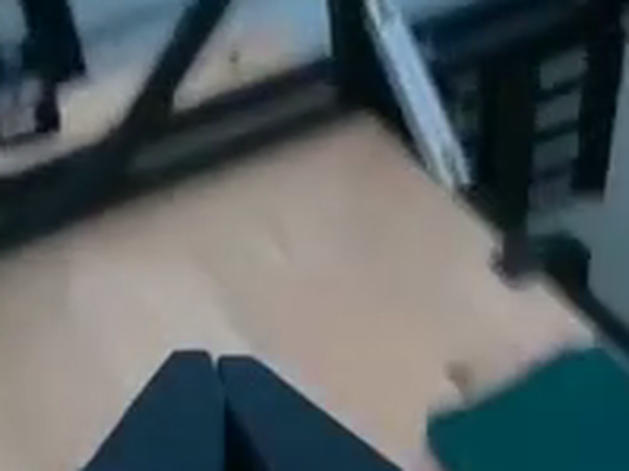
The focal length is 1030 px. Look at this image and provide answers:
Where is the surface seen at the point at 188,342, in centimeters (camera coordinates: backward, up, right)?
(-65.8, -7.0, -8.3)

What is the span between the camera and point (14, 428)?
61.4cm

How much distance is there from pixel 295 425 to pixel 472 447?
1.612ft

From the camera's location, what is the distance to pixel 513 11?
0.886m

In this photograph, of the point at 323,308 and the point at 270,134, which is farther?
the point at 270,134

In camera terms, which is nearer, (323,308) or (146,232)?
(323,308)

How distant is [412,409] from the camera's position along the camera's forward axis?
0.609 m

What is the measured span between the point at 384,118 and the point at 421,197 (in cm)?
9.9

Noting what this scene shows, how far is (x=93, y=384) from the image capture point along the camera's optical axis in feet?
2.092

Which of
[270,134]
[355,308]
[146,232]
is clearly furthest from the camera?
[270,134]

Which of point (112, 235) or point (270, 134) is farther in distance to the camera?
point (270, 134)

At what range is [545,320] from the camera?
65.3 centimetres

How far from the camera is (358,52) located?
798 mm

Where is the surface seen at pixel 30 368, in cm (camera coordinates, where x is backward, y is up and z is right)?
(-65.0, -8.7, -18.6)

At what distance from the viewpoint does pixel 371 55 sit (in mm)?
792

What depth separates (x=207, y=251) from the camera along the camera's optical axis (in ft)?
2.370

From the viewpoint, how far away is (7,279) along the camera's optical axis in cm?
71.4

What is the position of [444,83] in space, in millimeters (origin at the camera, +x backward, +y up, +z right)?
(-849, 121, 99)

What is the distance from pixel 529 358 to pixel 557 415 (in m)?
0.059

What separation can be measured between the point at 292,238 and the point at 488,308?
14.3 cm

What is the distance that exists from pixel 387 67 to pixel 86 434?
340 millimetres

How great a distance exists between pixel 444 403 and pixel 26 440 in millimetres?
249

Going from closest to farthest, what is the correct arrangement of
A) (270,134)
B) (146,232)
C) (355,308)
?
(355,308), (146,232), (270,134)
